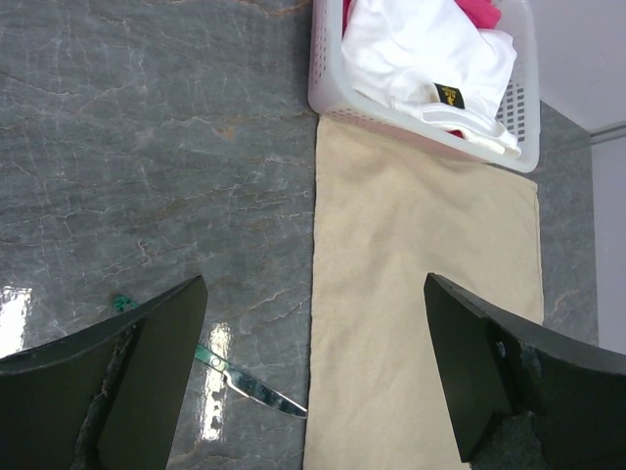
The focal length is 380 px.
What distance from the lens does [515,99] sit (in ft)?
1.749

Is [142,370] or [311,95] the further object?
[311,95]

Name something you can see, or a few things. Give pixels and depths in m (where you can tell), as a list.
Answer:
- knife [254, 390]: 0.372 m
- napkin [418, 295]

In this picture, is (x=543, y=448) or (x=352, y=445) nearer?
(x=543, y=448)

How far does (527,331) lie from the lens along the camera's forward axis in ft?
0.292

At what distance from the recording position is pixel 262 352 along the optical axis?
0.383 metres

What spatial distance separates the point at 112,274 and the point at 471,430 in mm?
301

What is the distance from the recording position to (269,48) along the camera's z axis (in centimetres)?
41.9

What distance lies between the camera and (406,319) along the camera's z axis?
1.621 feet

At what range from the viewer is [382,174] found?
1.608ft

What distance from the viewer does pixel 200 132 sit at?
367mm

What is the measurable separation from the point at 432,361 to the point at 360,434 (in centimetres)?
14.2

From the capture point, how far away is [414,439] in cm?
48.5

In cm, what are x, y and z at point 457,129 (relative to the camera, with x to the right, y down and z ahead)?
(15.8, -12.2, 43.5)

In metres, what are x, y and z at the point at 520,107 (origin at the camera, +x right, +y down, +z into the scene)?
(0.281, -0.179, 0.527)

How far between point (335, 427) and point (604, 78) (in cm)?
76.5

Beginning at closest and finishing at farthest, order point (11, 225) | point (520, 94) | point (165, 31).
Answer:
point (11, 225), point (165, 31), point (520, 94)

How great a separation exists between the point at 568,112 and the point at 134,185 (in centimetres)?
86.5
